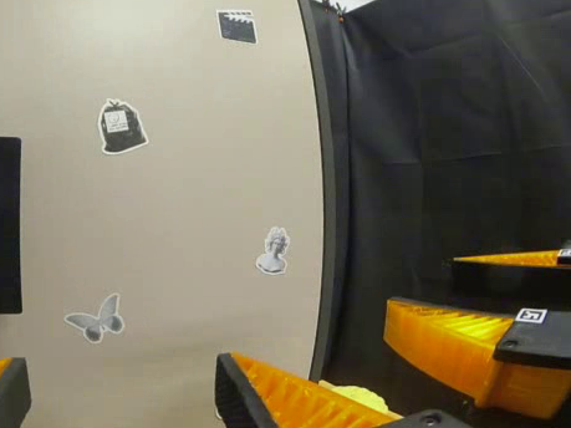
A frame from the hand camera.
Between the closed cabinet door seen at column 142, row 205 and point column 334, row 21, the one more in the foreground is the closed cabinet door seen at column 142, row 205.
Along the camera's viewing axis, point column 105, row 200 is 305 millimeters out.
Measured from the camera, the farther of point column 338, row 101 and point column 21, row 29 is point column 338, row 101.
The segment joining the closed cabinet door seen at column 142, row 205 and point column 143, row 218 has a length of 12 millimeters.
